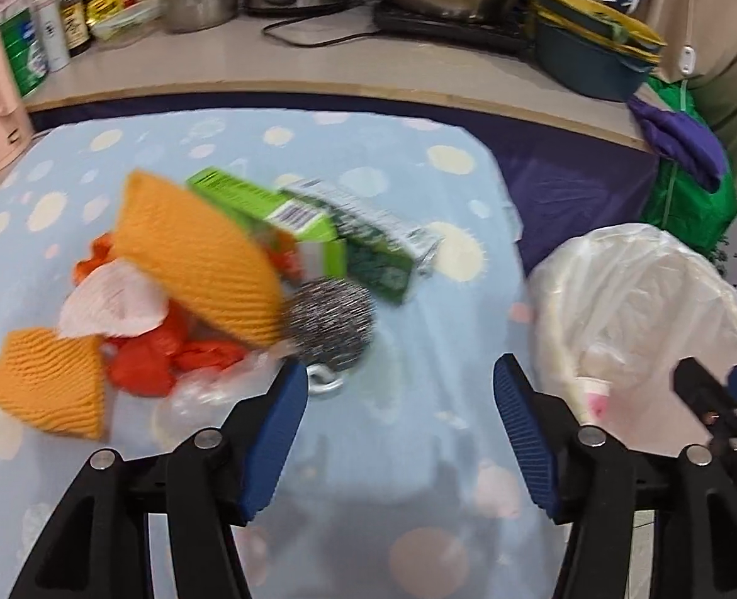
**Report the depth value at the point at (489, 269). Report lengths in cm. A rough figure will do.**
31cm

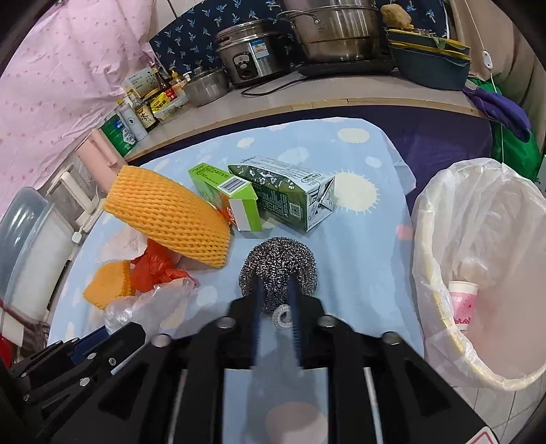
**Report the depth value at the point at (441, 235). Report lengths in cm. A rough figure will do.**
22cm

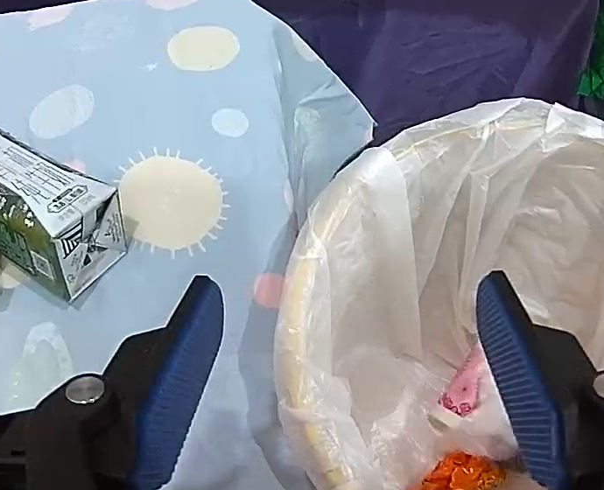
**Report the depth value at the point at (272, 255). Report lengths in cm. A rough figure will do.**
28cm

